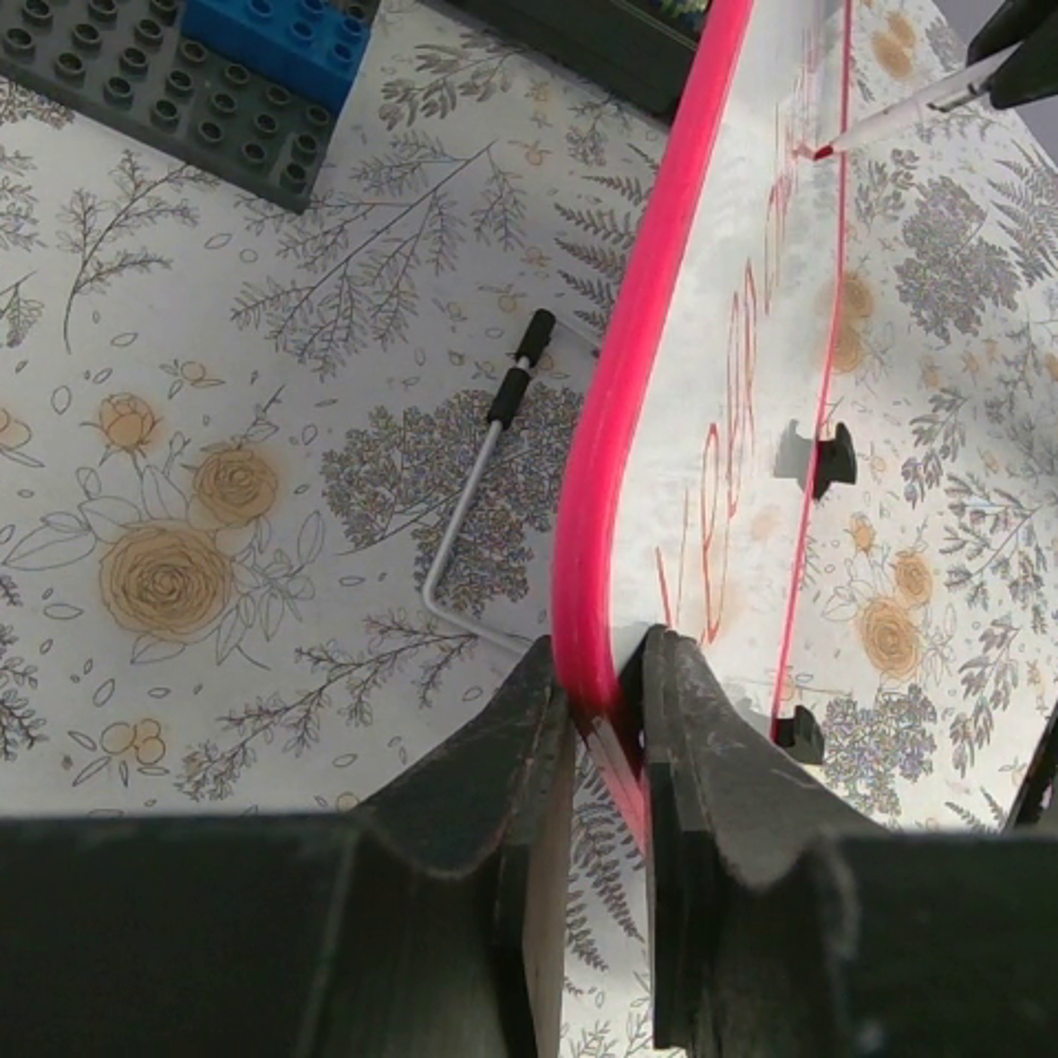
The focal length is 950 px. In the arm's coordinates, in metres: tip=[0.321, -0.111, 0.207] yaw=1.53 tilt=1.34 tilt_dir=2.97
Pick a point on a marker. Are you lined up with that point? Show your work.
Marker: pixel (955, 89)
Where the gripper would land if it went straight down: (319, 818)
Gap right in the picture ≈ 0.122 m
Gap up in the picture ≈ 0.208 m
Picture right, in the arm's axes = (cos(yaw), sin(yaw)) = (cos(1.53), sin(1.53)) = (0.041, 0.999)
Picture up, in the arm's axes = (-sin(yaw), cos(yaw)) = (-0.999, 0.041)
Move = gap right × picture right + gap up × picture up = 0.122 × (0.041, 0.999) + 0.208 × (-0.999, 0.041) = (-0.203, 0.130) m
Target = tip + move = (0.321, -0.111) + (-0.203, 0.130) = (0.118, 0.019) m
Length of the move = √((-0.203)² + 0.130²) = 0.241 m
Lined up (within 0.02 m)? 0.241 ≥ 0.02, so no
